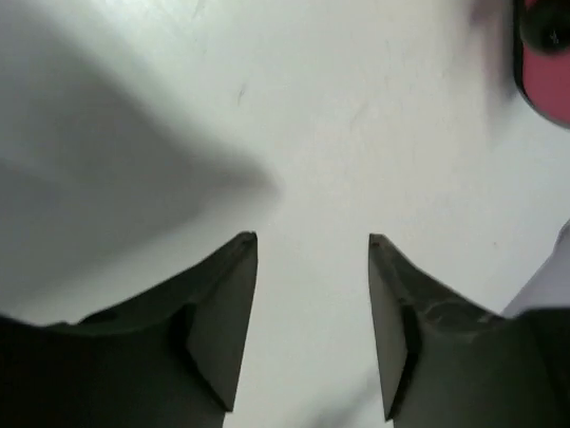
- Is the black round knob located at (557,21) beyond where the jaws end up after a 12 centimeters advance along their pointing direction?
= no
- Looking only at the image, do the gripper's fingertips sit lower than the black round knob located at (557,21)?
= yes
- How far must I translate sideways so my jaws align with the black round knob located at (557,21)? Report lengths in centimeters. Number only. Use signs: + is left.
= -10.3
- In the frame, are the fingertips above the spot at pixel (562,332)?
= yes
